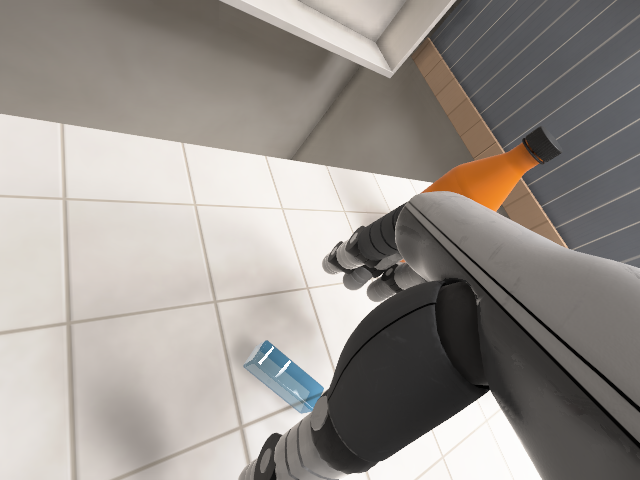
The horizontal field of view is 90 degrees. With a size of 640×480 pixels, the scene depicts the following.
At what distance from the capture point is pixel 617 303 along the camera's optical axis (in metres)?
0.067

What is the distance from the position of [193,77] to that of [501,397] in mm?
1354

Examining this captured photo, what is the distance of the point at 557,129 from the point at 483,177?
57.9 cm

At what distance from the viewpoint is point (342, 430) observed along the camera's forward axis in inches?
4.51

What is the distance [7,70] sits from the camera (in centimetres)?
95.9

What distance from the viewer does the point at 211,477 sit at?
8.58 inches

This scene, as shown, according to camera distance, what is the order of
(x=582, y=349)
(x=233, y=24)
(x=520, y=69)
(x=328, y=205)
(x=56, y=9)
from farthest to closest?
(x=233, y=24), (x=56, y=9), (x=520, y=69), (x=328, y=205), (x=582, y=349)

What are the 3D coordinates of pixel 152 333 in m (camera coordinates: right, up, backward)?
(-0.125, -0.070, -0.240)

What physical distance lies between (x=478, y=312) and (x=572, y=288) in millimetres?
23

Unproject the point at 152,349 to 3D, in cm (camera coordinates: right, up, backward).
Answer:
(-12.3, -8.0, -23.5)

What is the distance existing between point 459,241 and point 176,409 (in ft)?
0.730

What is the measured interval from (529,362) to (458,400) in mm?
32

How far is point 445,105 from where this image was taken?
948 mm

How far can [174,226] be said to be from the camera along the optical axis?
291mm

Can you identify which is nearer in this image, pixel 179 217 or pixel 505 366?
pixel 505 366

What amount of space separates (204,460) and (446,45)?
1128 millimetres

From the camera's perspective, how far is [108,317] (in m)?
0.229

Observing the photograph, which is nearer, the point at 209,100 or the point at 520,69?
the point at 520,69

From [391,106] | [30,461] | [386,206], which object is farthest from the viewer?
[391,106]

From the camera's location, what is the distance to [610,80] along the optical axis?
2.203ft

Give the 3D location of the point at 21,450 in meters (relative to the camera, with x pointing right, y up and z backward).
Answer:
(-0.165, -0.116, -0.177)

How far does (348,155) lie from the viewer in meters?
1.427

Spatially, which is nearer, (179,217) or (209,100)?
(179,217)
